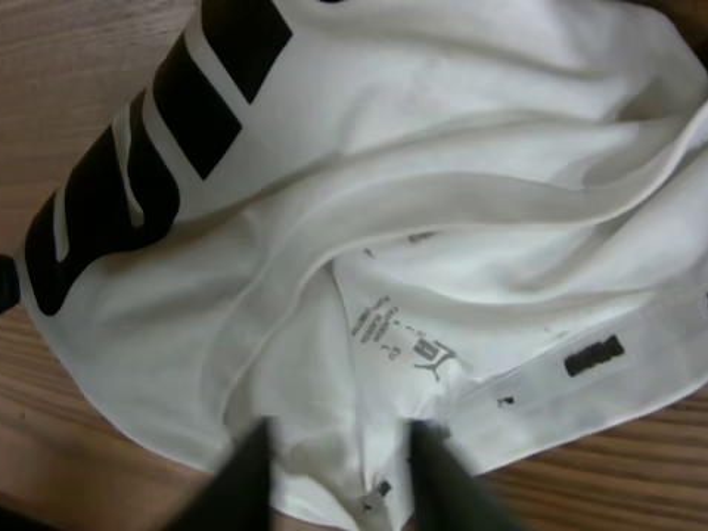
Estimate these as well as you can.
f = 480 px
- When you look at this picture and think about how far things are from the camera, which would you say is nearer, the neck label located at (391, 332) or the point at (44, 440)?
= neck label located at (391, 332)
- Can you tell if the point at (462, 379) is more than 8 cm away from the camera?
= Yes
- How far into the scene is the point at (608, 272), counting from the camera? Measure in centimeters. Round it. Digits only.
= 10
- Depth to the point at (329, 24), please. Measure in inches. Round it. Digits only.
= 4
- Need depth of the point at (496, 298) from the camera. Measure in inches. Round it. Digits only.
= 5
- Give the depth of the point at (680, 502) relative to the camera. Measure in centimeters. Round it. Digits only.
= 17
